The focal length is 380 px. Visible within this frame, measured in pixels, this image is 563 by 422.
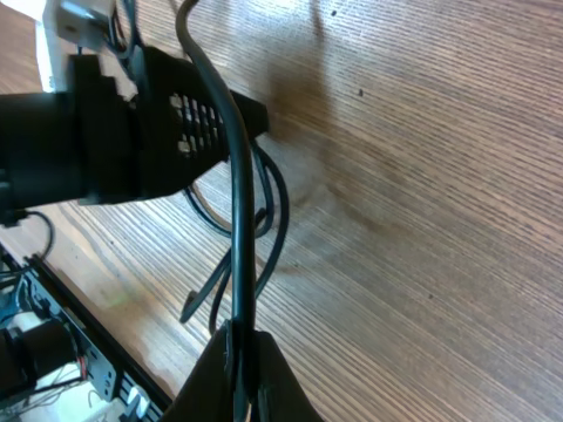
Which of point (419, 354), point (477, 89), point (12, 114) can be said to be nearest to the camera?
point (12, 114)

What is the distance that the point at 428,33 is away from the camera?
0.709 ft

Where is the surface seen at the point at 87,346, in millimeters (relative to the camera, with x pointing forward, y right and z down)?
(458, -246, 172)

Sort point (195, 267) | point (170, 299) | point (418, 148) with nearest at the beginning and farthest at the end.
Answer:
point (418, 148)
point (195, 267)
point (170, 299)

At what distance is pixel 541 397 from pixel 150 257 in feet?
1.09

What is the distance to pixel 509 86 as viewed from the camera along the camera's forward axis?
0.20 m

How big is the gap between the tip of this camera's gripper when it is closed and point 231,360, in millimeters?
18

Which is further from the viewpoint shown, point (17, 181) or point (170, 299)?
point (170, 299)

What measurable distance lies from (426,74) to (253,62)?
11.9 cm

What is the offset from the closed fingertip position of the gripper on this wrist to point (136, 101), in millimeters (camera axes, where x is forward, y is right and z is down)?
(71, -56, -84)

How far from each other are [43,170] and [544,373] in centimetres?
28.3

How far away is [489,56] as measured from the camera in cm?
20.5

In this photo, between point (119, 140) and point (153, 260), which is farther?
point (153, 260)

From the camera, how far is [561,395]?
225 millimetres

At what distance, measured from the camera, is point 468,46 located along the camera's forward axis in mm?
209

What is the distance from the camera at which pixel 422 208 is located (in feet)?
0.79

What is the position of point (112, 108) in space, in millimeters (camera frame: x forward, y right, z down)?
(163, -76, -46)

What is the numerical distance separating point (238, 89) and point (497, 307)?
22.3cm

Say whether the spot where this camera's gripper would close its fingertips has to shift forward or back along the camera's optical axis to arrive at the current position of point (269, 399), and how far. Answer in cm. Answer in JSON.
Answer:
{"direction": "back", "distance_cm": 3.3}

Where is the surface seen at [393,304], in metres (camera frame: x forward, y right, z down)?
(0.263, 0.074, 0.063)

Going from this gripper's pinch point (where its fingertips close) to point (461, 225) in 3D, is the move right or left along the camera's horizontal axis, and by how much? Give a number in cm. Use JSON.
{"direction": "right", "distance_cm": 11.3}

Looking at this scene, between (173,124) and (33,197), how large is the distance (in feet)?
0.24

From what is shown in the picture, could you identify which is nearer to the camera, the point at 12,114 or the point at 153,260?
the point at 12,114

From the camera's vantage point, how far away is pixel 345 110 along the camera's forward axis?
250 millimetres

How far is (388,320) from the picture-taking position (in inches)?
10.52

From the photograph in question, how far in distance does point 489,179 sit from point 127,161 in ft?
0.62

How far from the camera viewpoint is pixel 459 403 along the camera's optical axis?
25.5 centimetres
